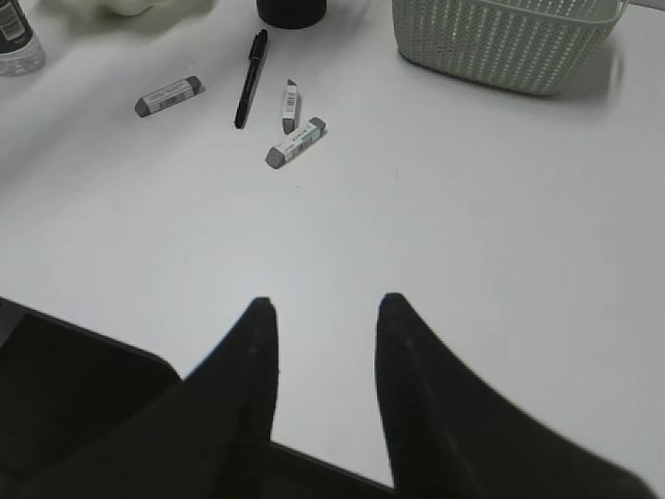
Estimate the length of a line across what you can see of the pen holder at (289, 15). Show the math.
Actual size ≈ 6.8 cm
Edge pixels: (259, 14), (323, 14)
Apparent size = 323 - 259 = 64 px
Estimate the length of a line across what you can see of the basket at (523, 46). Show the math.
Actual size ≈ 17.3 cm
Edge pixels: (399, 47), (595, 47)
Apparent size = 595 - 399 = 196 px
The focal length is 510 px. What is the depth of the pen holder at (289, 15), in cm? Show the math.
Distance from the camera = focal length * actual size / apparent size = 510 * 6.8 / 64 = 54.2 cm
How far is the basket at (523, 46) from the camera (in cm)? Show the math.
Distance from the camera = focal length * actual size / apparent size = 510 * 17.3 / 196 = 45.0 cm
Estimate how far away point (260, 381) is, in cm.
9.3
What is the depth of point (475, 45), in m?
0.46
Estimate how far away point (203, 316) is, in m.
0.35
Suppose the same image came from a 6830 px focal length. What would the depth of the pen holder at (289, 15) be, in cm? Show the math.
Distance from the camera = focal length * actual size / apparent size = 6830 * 6.8 / 64 = 725.7 cm
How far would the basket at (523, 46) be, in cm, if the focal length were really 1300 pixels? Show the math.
Distance from the camera = focal length * actual size / apparent size = 1300 * 17.3 / 196 = 114.7 cm
